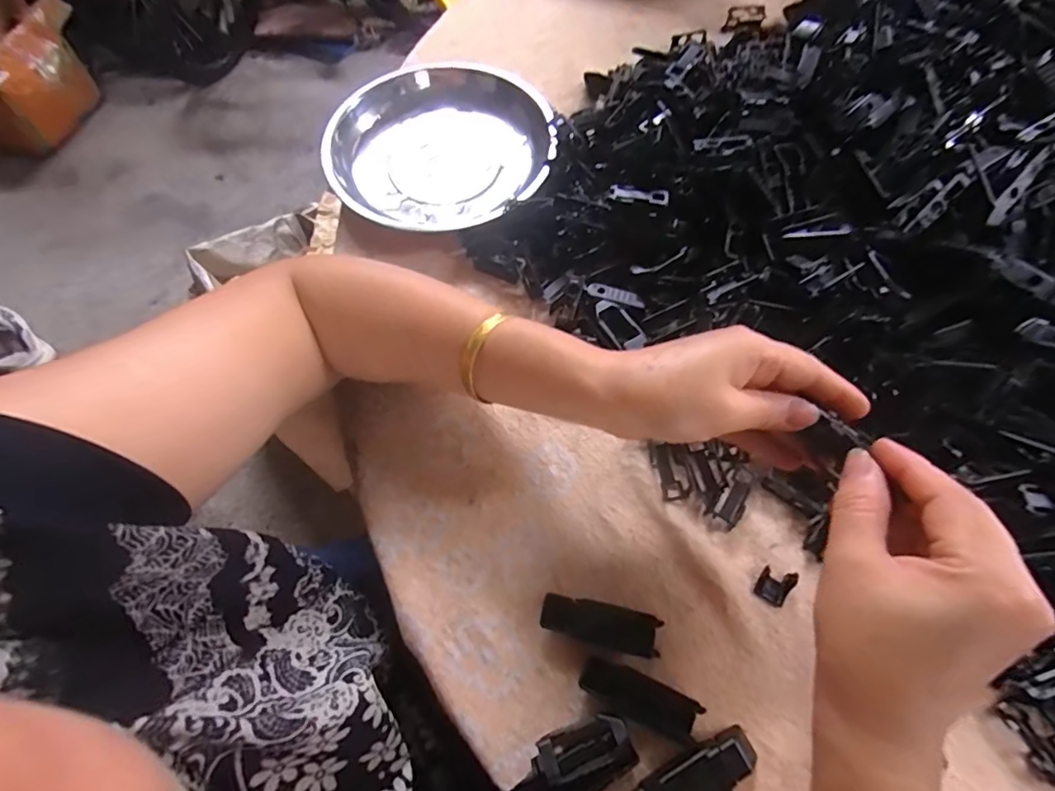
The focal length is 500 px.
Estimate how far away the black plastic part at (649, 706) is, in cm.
27.2
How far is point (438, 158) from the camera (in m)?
0.410
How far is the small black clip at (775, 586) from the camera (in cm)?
30.1
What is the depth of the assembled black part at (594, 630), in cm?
28.7
